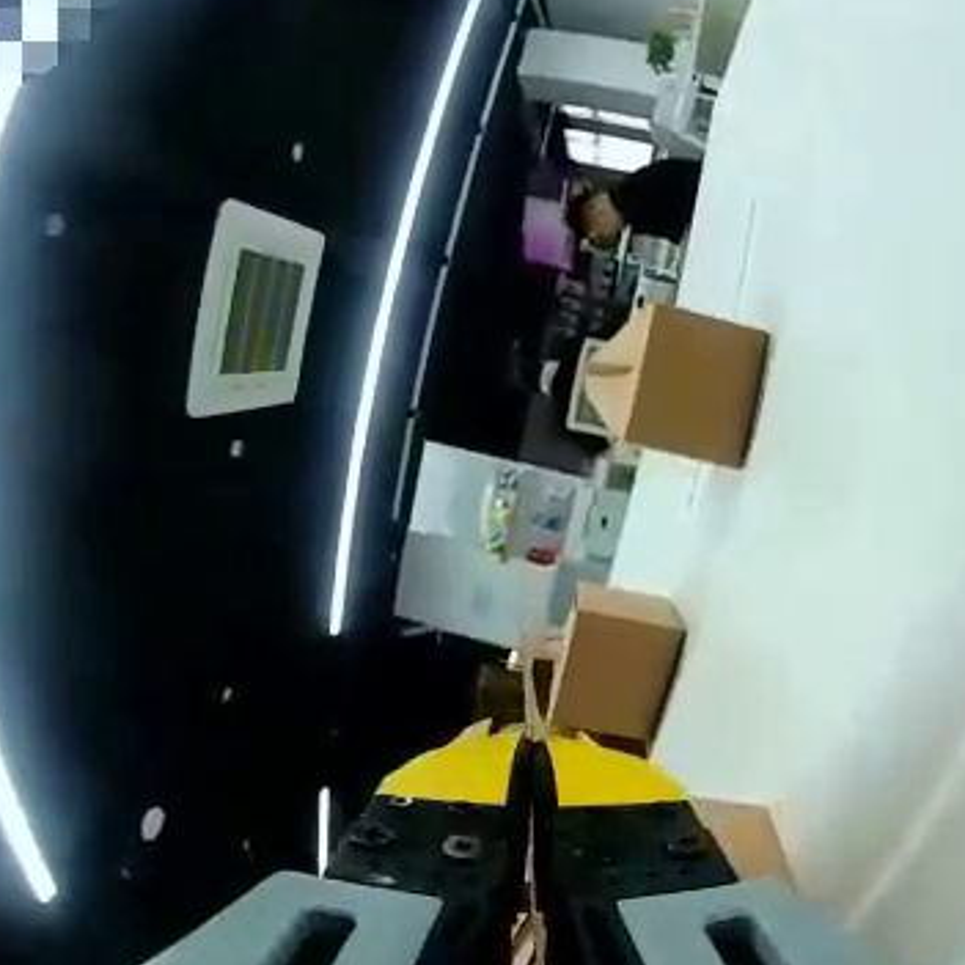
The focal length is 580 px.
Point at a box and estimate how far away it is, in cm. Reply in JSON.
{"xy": [674, 380], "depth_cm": 36.9}
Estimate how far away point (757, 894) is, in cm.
5.3
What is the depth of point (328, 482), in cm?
373.4
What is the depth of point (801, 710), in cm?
18.9
